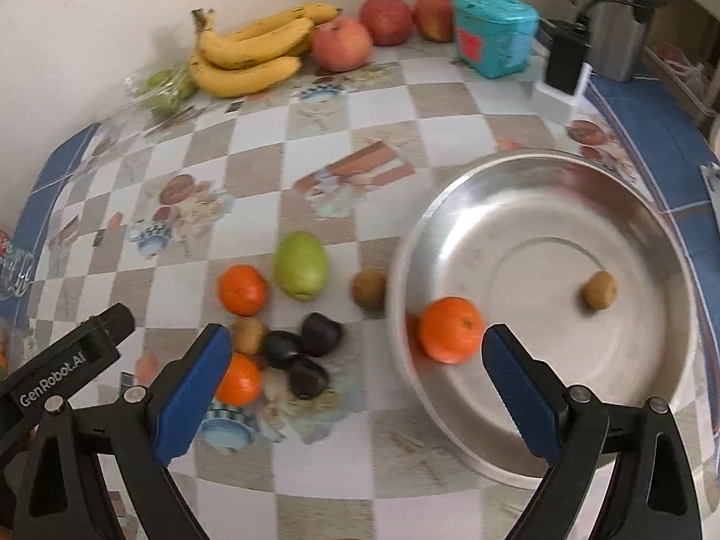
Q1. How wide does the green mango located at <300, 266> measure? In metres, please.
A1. Maybe 0.039 metres.

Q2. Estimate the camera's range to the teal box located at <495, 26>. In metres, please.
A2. Its depth is about 0.253 metres.

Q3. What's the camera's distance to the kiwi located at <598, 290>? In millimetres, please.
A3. Estimated at 169 millimetres.

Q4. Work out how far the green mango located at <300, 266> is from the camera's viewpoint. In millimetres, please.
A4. It's about 206 millimetres away.

